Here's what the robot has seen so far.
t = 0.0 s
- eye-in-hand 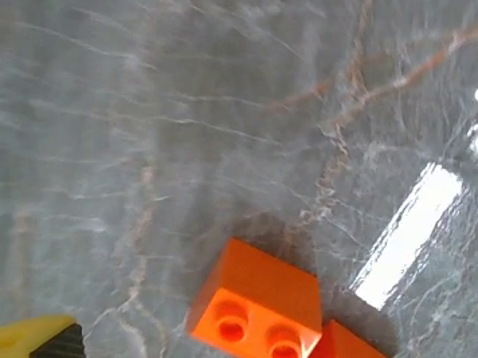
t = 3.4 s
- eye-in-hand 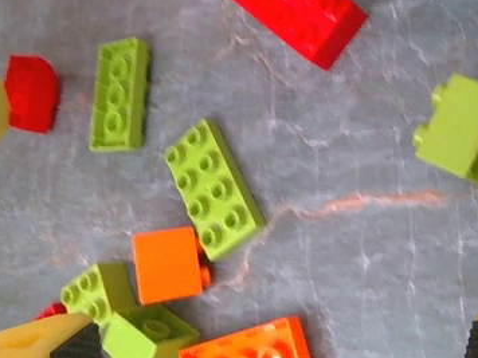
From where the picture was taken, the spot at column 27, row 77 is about 34.1 cm away.
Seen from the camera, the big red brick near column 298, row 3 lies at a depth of 22.8 cm.
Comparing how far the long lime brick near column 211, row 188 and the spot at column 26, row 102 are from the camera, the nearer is the long lime brick near column 211, row 188.
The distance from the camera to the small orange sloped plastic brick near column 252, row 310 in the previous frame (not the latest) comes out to 14.4 cm.
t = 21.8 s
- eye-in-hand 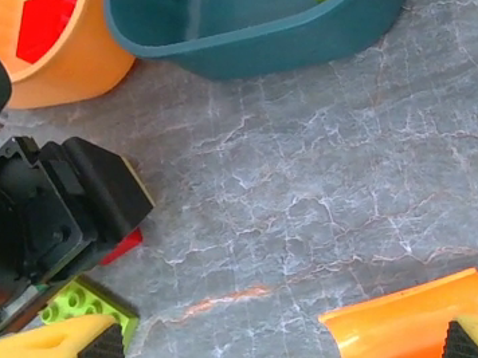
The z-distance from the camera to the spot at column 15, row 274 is 23.0 cm.
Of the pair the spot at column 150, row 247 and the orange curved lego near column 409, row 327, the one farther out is the spot at column 150, row 247.
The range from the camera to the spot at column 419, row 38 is 25.7 cm.
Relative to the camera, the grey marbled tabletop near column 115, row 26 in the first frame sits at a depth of 14.7 cm.
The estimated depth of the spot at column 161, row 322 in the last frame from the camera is 30.1 cm.
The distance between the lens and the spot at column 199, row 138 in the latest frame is 31.6 cm.
